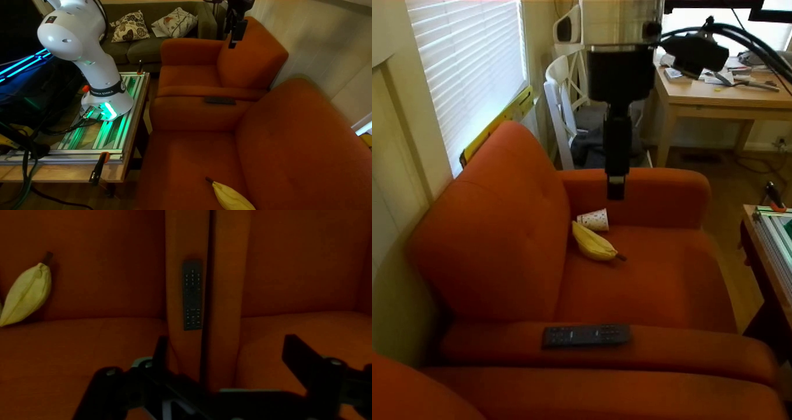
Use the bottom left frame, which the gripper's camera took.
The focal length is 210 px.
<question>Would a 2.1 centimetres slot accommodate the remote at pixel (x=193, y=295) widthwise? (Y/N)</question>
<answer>N</answer>
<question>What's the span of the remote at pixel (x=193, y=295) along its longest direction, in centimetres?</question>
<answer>approx. 17.5 centimetres</answer>
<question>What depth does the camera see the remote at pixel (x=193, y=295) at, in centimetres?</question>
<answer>approx. 50.2 centimetres</answer>
